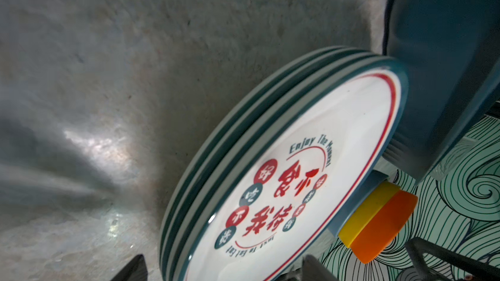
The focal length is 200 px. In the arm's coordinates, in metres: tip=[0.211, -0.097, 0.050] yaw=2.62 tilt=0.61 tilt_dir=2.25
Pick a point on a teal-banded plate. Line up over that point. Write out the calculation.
Teal-banded plate: pixel (262, 191)
Spot straight below the gripper: (180, 195)
Error right in the image ≈ 0.044 m
Error up in the image ≈ -0.001 m
Image right, in the arm's axes = (cos(yaw), sin(yaw)) = (cos(2.62), sin(2.62)) = (-0.867, 0.498)
Image up, in the arm's axes = (-sin(yaw), cos(yaw)) = (-0.498, -0.867)
Move = error right × image right + error up × image up = 0.044 × (-0.867, 0.498) + (-0.001) × (-0.498, -0.867) = (-0.038, 0.023) m
Target = tip + move = (0.211, -0.097) + (-0.038, 0.023) = (0.173, -0.074) m
Distance to move = √((-0.038)² + 0.023²) = 0.044 m
Lined up before moving (within 0.02 m)? 0.044 ≥ 0.02, so no
